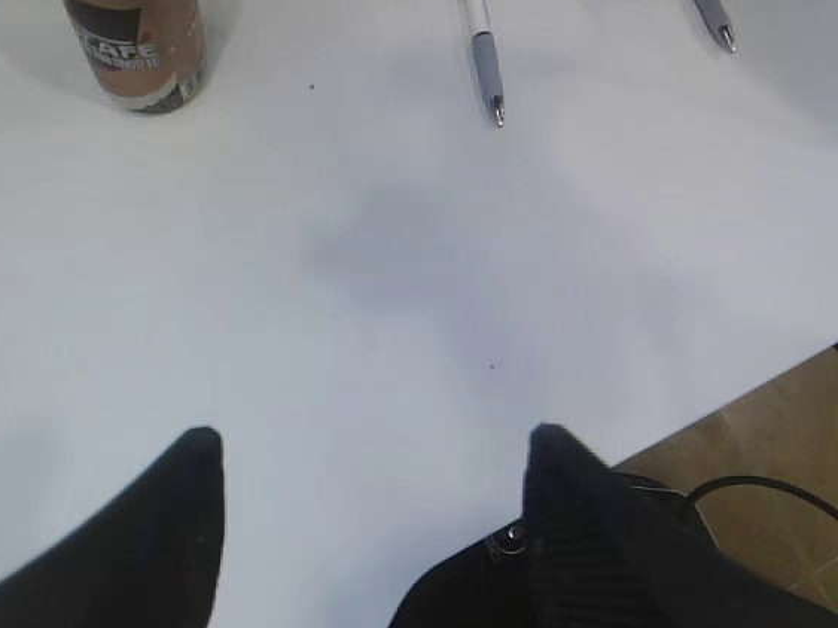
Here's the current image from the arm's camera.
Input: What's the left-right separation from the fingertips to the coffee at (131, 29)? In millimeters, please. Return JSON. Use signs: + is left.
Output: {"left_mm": 102}
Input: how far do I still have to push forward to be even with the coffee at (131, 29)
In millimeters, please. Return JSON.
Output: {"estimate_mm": 231}
